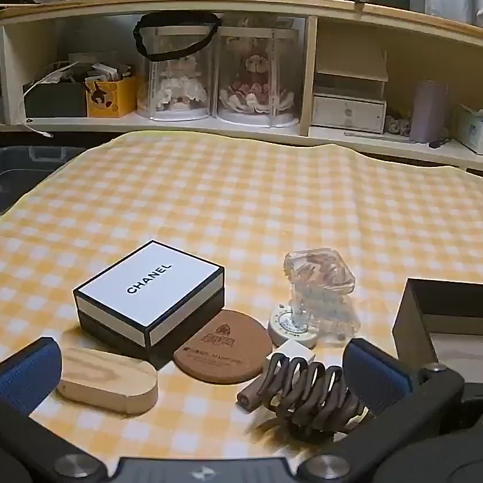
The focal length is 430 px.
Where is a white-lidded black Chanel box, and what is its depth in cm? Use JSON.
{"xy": [149, 294], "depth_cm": 38.5}
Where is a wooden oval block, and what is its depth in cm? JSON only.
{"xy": [109, 380], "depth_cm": 33.2}
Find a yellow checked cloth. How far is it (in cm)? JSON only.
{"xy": [260, 197], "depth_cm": 66.2}
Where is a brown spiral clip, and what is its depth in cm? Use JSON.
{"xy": [309, 391], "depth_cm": 31.0}
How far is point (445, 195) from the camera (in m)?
0.684
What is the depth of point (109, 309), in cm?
36.8
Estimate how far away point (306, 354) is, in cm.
37.6
